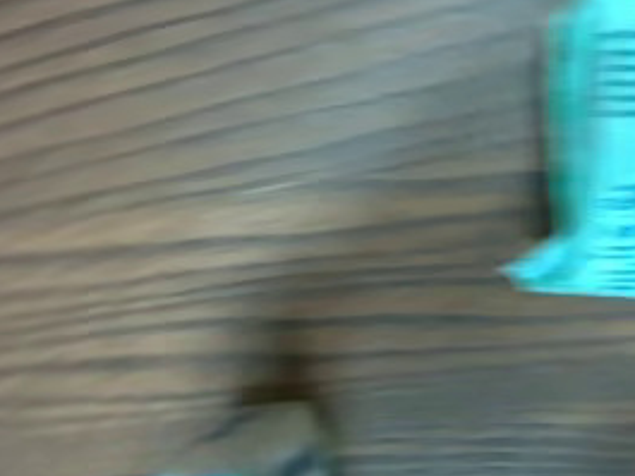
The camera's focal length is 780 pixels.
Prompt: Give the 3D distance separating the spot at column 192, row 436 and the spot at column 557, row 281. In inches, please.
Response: I get 4.3 inches.

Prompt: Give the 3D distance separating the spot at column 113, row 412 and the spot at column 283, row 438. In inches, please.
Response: I get 2.3 inches.

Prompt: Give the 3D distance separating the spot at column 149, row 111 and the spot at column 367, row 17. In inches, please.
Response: I get 2.4 inches.

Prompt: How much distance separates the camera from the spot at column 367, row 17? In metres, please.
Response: The depth is 0.197 metres.

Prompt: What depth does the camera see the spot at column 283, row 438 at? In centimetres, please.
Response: Approximately 18.6 centimetres.

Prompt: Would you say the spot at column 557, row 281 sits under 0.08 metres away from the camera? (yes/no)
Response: no

